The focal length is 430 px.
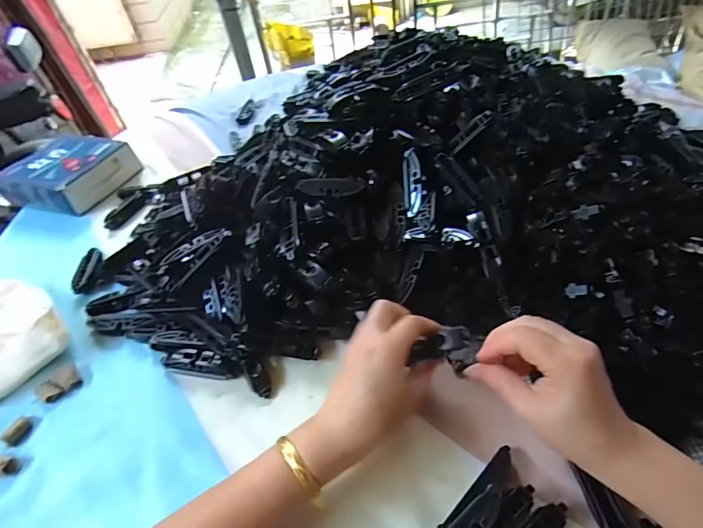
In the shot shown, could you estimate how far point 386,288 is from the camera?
0.443 metres

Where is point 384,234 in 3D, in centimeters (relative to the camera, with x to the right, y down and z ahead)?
(3.6, -3.1, 44.7)

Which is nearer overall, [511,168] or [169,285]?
[511,168]

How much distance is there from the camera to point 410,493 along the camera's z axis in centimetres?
32.3

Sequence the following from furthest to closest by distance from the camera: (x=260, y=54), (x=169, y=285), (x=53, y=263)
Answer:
1. (x=260, y=54)
2. (x=53, y=263)
3. (x=169, y=285)

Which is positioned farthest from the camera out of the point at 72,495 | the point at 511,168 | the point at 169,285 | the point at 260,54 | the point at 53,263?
the point at 260,54

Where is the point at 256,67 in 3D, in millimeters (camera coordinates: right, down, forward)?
(-544, -1156, 2583)

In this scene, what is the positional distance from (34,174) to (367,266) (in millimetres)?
562

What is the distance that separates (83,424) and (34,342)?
106 mm

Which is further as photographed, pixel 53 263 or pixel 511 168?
pixel 53 263

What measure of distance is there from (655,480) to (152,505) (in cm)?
35.8

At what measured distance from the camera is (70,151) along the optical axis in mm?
735

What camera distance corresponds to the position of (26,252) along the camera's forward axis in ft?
2.056

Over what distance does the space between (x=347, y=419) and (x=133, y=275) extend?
348 millimetres

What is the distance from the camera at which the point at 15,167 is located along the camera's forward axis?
0.707 meters

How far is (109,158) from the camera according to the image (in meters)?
0.710

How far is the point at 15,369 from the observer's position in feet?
1.459

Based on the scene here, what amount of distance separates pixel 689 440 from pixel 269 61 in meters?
2.755

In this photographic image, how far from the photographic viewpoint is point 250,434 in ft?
1.245

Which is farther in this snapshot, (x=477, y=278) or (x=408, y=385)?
(x=477, y=278)

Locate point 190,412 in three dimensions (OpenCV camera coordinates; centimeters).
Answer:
(-14.3, 13.3, 40.2)

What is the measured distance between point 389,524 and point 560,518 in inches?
4.72

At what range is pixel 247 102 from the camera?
0.903 meters
